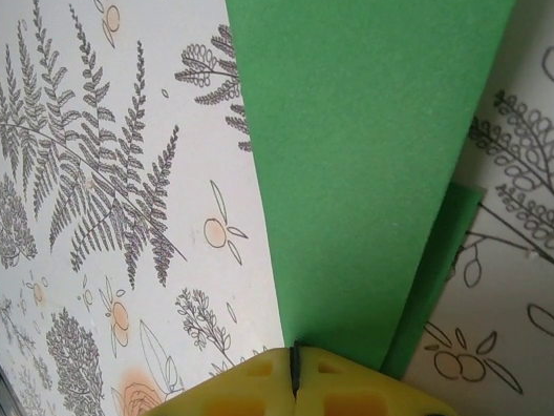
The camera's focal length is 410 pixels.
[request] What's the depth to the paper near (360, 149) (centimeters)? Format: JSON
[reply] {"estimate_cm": 7.0}
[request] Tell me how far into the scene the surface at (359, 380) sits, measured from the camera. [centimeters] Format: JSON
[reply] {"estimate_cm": 7.3}
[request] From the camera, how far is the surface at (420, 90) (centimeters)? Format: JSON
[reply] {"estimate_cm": 6.2}
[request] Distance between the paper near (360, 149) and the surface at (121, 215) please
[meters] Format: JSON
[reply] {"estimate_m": 0.097}
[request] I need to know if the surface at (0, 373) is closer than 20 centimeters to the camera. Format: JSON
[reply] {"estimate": false}
